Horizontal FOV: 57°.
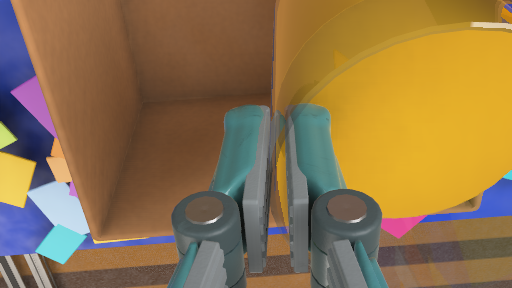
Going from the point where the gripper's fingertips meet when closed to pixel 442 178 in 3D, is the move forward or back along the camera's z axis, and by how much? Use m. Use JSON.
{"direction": "forward", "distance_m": 0.032}

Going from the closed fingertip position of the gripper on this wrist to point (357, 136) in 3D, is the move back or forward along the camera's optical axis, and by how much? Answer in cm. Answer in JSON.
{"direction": "forward", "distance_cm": 2.4}

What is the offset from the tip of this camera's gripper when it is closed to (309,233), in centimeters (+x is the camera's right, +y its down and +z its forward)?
(0.7, 1.7, -1.6)

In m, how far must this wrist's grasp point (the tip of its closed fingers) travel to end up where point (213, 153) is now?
0.225

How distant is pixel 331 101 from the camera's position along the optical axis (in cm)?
15.3

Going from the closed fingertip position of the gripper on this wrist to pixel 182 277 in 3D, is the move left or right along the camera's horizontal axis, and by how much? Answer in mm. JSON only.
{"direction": "left", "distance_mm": 20}

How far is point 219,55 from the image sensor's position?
0.414 metres

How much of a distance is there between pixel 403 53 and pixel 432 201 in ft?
0.201

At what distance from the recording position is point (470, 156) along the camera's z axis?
16.2 cm

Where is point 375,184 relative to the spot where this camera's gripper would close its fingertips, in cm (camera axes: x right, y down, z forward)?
(3.7, 0.9, 3.5)

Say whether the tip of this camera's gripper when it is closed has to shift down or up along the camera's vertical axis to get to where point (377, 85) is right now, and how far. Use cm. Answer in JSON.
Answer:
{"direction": "up", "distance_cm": 2.5}

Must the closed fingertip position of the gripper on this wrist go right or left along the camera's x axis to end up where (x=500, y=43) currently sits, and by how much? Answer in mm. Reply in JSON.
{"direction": "right", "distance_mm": 66}

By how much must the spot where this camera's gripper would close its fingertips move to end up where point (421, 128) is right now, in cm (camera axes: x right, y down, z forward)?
(4.9, -1.1, 2.1)

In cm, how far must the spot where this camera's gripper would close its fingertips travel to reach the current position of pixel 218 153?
22.3

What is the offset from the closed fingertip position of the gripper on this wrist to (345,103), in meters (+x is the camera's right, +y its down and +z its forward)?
(0.023, -0.019, 0.017)

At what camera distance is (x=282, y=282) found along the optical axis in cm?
164.2

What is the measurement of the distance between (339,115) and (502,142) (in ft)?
0.184

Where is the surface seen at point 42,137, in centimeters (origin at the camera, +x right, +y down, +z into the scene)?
(-20.6, -0.6, 45.6)

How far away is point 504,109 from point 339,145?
0.053m

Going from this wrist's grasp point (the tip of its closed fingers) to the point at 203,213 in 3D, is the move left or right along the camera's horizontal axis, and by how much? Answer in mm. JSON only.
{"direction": "left", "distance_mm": 18}
